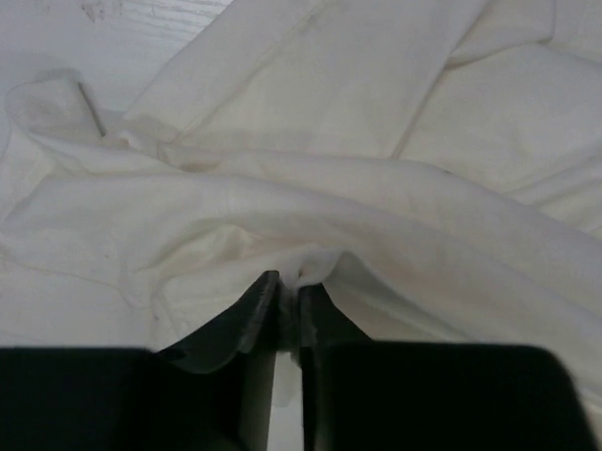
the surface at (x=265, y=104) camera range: 22 cm
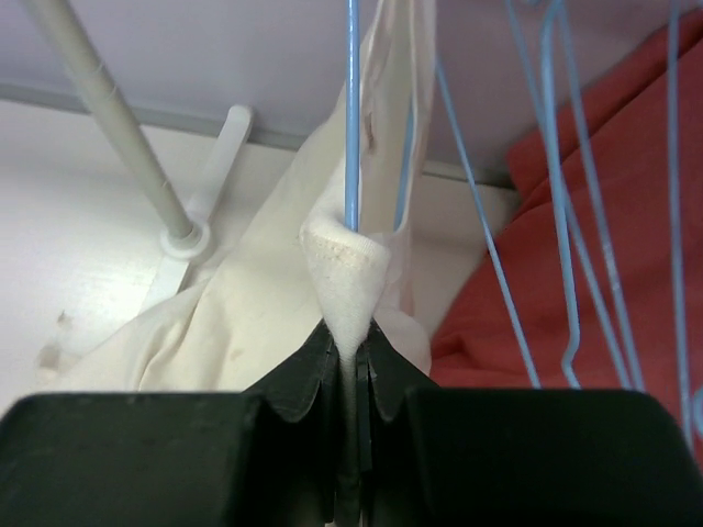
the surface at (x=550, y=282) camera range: 41 cm
